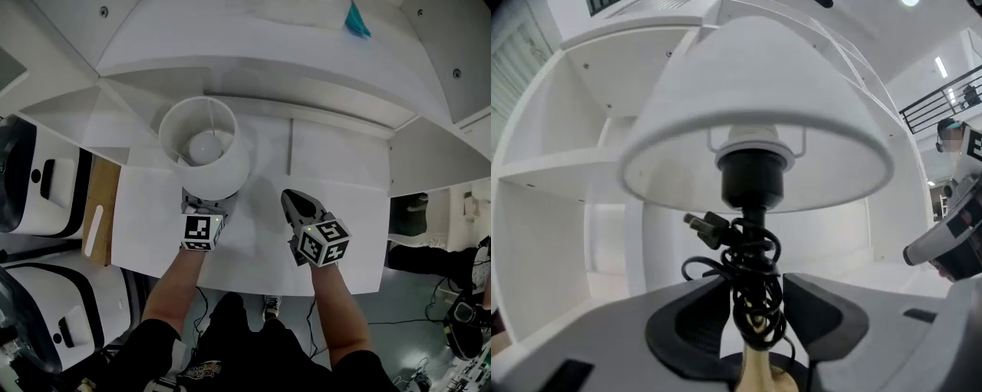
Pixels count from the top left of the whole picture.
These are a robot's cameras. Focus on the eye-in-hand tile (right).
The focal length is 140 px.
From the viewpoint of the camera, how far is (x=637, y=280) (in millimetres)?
285

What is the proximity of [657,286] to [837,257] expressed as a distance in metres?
0.537

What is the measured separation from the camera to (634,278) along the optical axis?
287 mm

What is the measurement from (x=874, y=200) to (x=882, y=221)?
0.318 feet

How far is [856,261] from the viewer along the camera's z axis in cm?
37.8

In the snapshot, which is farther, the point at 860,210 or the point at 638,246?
the point at 860,210

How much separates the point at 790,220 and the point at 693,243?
266mm

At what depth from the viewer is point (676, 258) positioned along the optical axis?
12.31 inches

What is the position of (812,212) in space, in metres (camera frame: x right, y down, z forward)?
(0.237, 0.050, 0.403)

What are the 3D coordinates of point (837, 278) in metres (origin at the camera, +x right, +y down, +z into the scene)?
(0.322, 0.266, 0.348)

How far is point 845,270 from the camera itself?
36.1 cm

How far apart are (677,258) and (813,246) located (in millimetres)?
381

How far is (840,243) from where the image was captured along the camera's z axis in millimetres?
394

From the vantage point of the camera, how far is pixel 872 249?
0.404 m

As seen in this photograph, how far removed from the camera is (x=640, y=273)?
0.959ft

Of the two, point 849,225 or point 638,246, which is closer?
point 638,246

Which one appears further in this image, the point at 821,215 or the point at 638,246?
the point at 821,215
